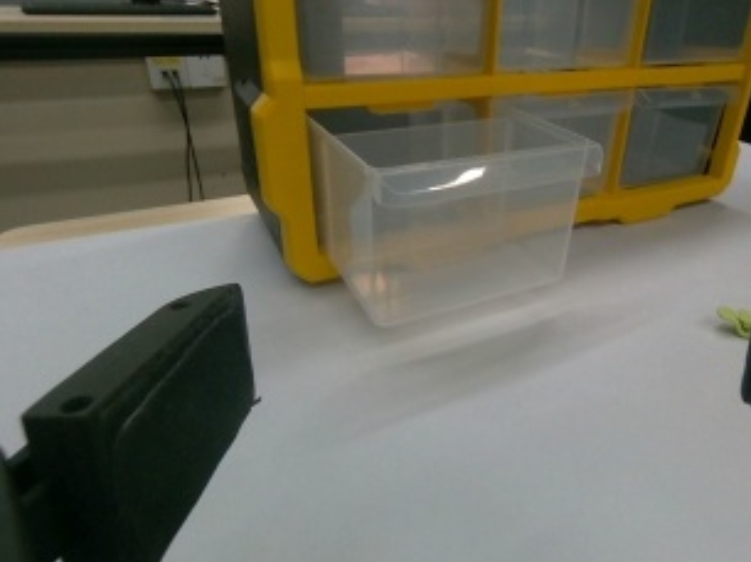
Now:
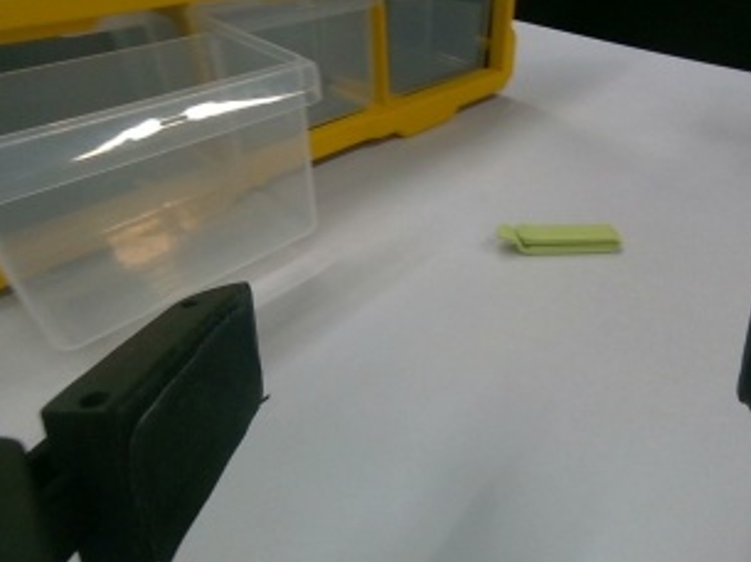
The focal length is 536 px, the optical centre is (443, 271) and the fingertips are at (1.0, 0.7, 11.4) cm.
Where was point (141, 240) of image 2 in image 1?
[418, 265]
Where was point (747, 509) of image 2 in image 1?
out of view
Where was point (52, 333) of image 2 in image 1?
[374, 312]
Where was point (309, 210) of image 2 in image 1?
[559, 264]
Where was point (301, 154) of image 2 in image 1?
[565, 216]
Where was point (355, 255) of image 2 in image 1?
[584, 309]
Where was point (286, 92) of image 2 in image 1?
[572, 165]
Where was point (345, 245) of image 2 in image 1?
[575, 300]
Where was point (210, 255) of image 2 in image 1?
[465, 285]
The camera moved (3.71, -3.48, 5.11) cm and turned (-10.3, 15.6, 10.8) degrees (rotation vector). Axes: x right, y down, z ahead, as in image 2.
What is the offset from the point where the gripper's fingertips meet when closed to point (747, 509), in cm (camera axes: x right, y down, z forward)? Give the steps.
Match in image 1: out of view, so can't triangulate
Estimated depth ≈ 17.8 cm
Right of the camera = (x − centre x) × depth ÷ focal length = (747 − 443) × 17.8 ÷ 536 = 10.1 cm
Down from the camera = (y − centre y) × depth ÷ focal length = (509 − 271) × 17.8 ÷ 536 = 7.9 cm
Offset = (right, down, depth) − fingertips = (10.1, 7.9, 17.8) − (1.0, 0.7, 11.4) = (9.1, 7.2, 6.4) cm
Is that point where the fingertips would close? no
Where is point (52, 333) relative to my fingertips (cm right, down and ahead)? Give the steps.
Match in image 1: (374, 312)
Lens distortion: small
Corrected for the turn = (374, 312) rotated by (10.3, -15.6, -10.8) degrees = (217, 243)
Shift in x = 217 − 52 = 165 px
Pixels from centre = 217 − 443 = -226 px
Depth = (focal length × move right − pixels from centre × move ahead) ÷ shift = (536 × 3.71 − (-226) × 5.11) ÷ 165 = (1988.56 − (-1154.86)) ÷ 165 = 3143.42 ÷ 165 = 19.1 cm
Right of the camera = (x − centre x) × depth ÷ focal length = (52 − 443) × 19.1 ÷ 536 = -13.9 cm
Down from the camera = (y − centre y) × depth ÷ focal length = (333 − 271) × 19.1 ÷ 536 = 2.2 cm
Offset = (right, down, depth) − fingertips = (-13.9, 2.2, 19.1) − (1.0, 0.7, 11.4) = (-14.9, 1.5, 7.7) cm
Is that point where the fingertips would close? no
